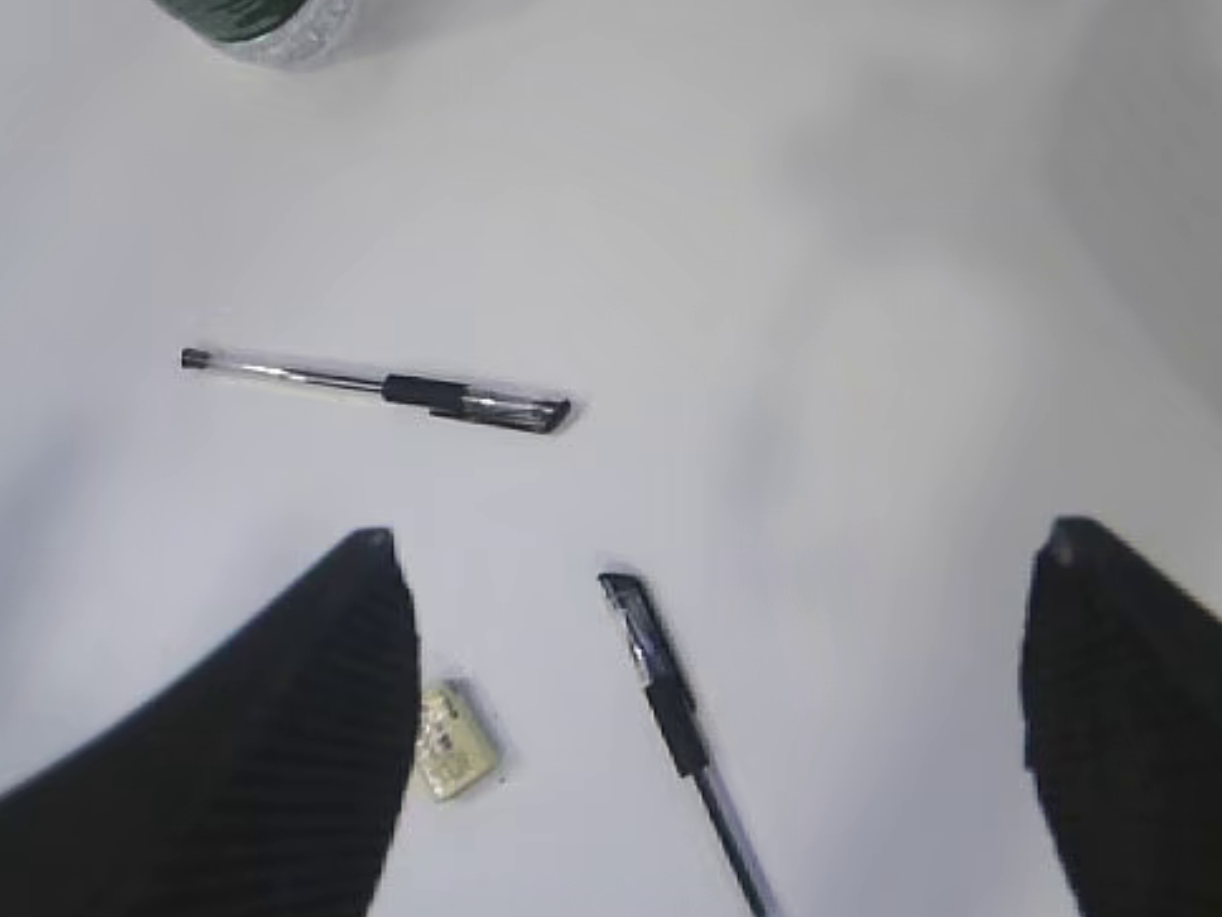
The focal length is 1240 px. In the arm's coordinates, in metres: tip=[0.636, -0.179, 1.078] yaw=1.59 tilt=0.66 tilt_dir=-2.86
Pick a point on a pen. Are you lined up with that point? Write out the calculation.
Pen: at (680, 726)
Going straight down, the gripper lands at: (876, 556)
Gap right in the picture ≈ -0.063 m
Gap up in the picture ≈ -0.052 m
Picture right, in the arm's axes = (cos(yaw), sin(yaw)) = (cos(1.59), sin(1.59)) = (-0.019, 1.000)
Picture up, in the arm's axes = (-sin(yaw), cos(yaw)) = (-1.000, -0.019)
Move = gap right · picture right + gap up · picture up = -0.063 · (-0.019, 1.000) + (-0.052) · (-1.000, -0.019) = (0.053, -0.062) m
Target = tip + move = (0.636, -0.179) + (0.053, -0.062) = (0.689, -0.241) m
Length of the move = √(0.053² + (-0.062)²) = 0.082 m
Lined up (within 0.02 m)? 0.082 ≥ 0.02, so no
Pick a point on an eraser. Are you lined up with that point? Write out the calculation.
Eraser: at (450, 736)
Going straight down, the gripper lands at: (876, 556)
Gap right in the picture ≈ -0.137 m
Gap up in the picture ≈ -0.054 m
Picture right, in the arm's axes = (cos(yaw), sin(yaw)) = (cos(1.59), sin(1.59)) = (-0.019, 1.000)
Picture up, in the arm's axes = (-sin(yaw), cos(yaw)) = (-1.000, -0.019)
Move = gap right · picture right + gap up · picture up = -0.137 · (-0.019, 1.000) + (-0.054) · (-1.000, -0.019) = (0.057, -0.136) m
Target = tip + move = (0.636, -0.179) + (0.057, -0.136) = (0.693, -0.315) m
Length of the move = √(0.057² + (-0.136)²) = 0.147 m
Lined up (within 0.02 m)? 0.147 ≥ 0.02, so no
